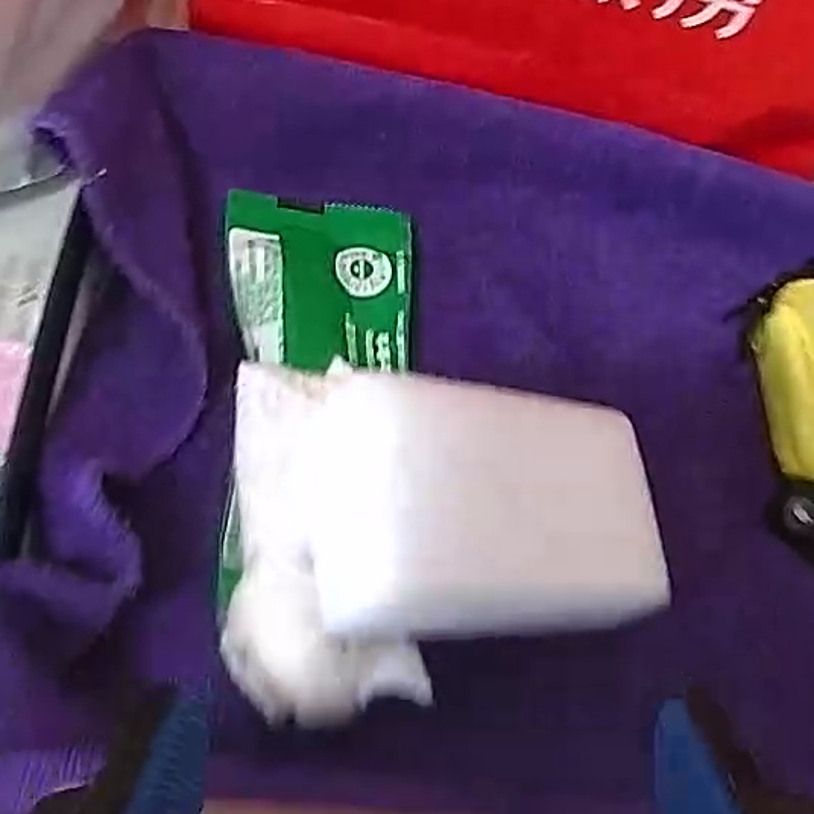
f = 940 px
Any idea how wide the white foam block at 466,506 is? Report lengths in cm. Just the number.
5.4
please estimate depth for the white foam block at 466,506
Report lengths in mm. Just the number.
193
